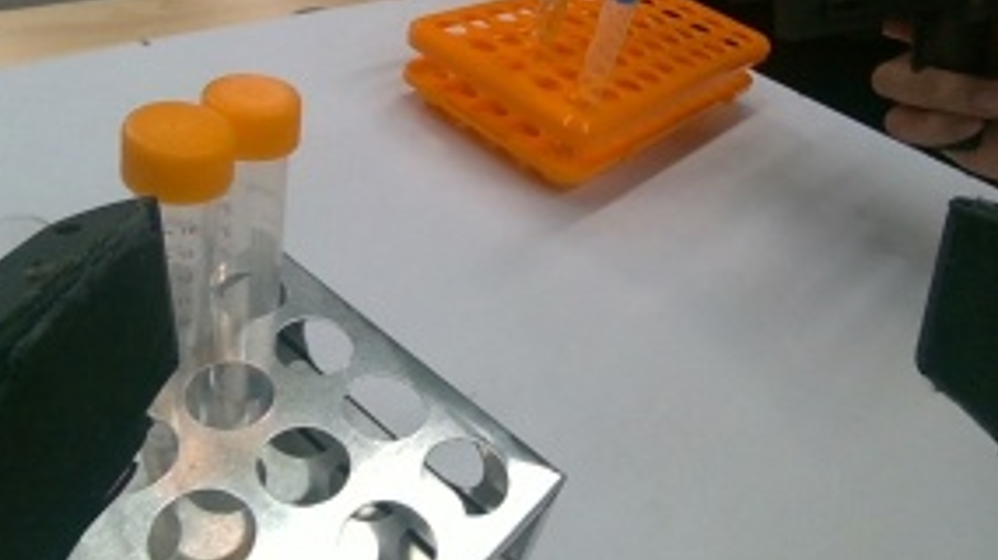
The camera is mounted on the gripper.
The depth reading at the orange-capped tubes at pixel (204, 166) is 6 in.
